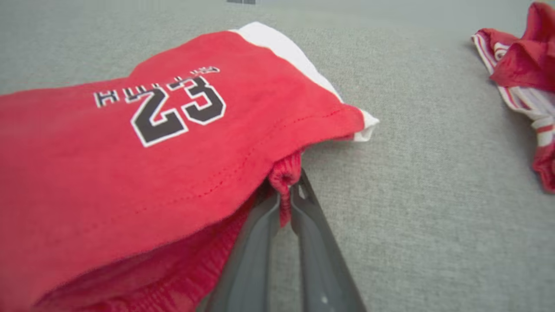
- the camera and the spot at pixel (170, 38) less than 10 cm apart? Reply YES or NO.
= NO
- I'd like to know the distance between the spot at pixel (502, 301) and the spot at pixel (495, 47). [centimetres]
= 23.6
- Check whether the distance from the camera to the spot at pixel (414, 240) exceeds 6.2 cm. Reply YES or NO.
= YES
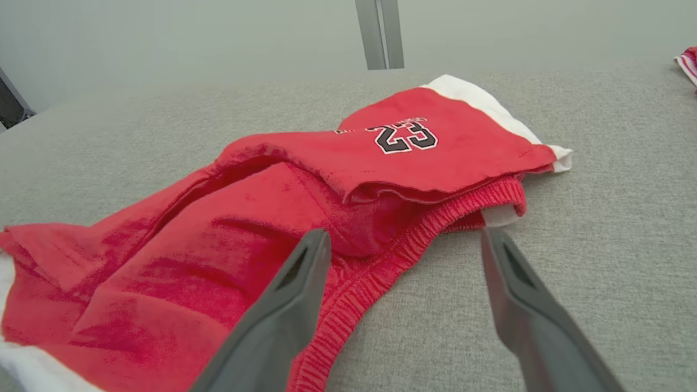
- the camera and the spot at pixel (633, 164) less than 11 cm apart? Reply YES or NO.
= NO
- I'd like to know the distance between the spot at pixel (77, 156) and the spot at pixel (631, 321). [centimetres]
= 46.7
- Check whether the distance from the camera to the spot at pixel (286, 351) exceeds 10 cm. Reply YES or NO.
= NO
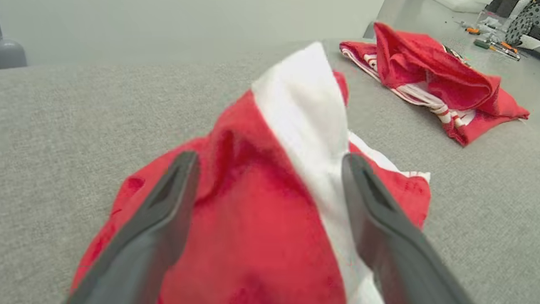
- the camera and the spot at pixel (226, 198) less than 4 cm apart? Reply YES or NO.
= NO
- I'd like to know the distance between the spot at pixel (493, 279) and the spot at pixel (73, 132). [centimetres]
= 29.5
- Check whether the distance from the camera to the spot at pixel (28, 155) exceeds 40 cm. Reply YES or NO.
= NO
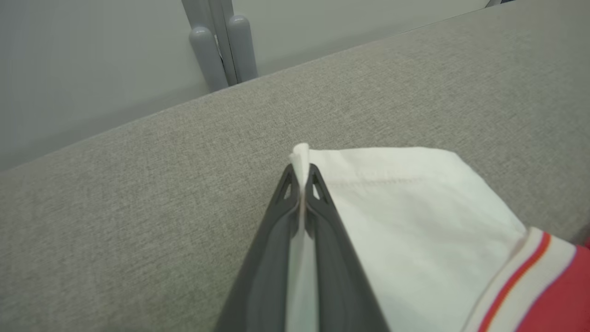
- the camera and the spot at pixel (382, 122) less than 30 cm apart? Reply YES or NO.
= YES
- I'd like to know the distance between the spot at pixel (165, 99) and the spot at pixel (175, 312). [centimetres]
= 44.1
- Check whether the distance from the camera to the spot at pixel (165, 99) exceeds 80 cm. Reply YES or NO.
= NO
